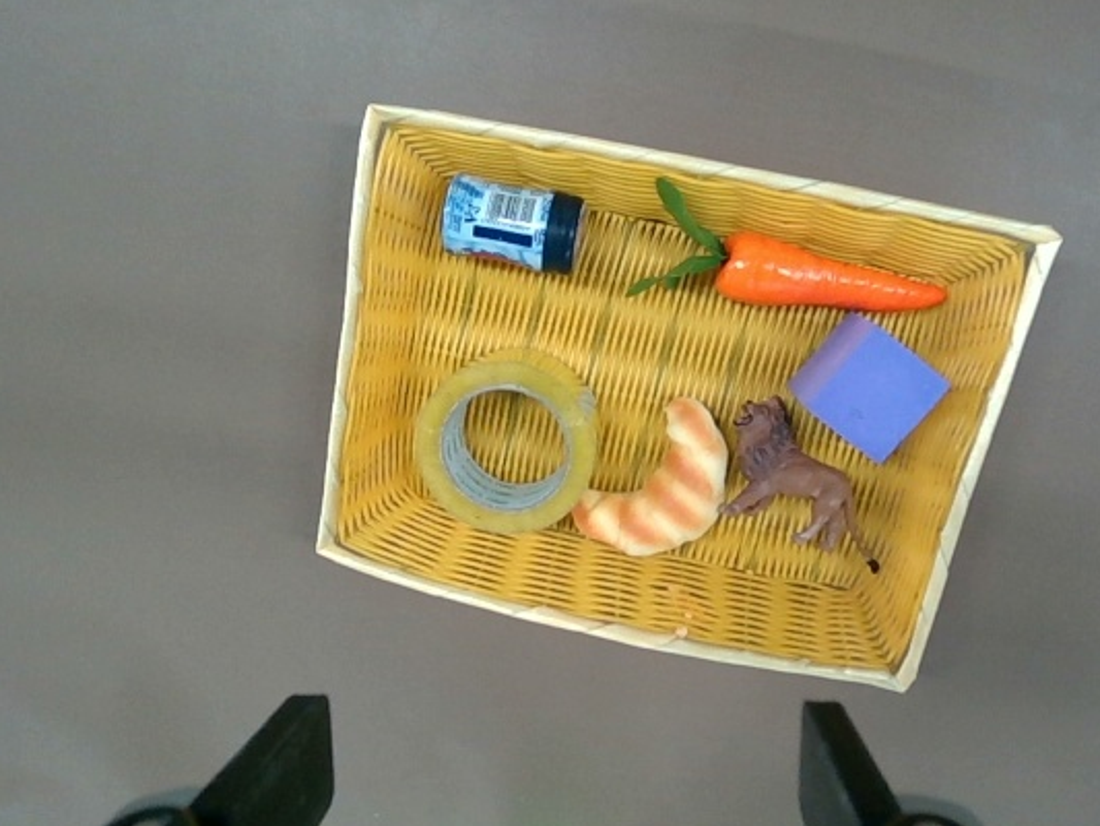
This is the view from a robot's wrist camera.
Keeping the yellow basket at (741, 595) where it is, which way must the tape be moved to reach it, right or left?

Right

Does the yellow basket at (741, 595) measure over 70 centimetres across? Reply YES or NO.

NO

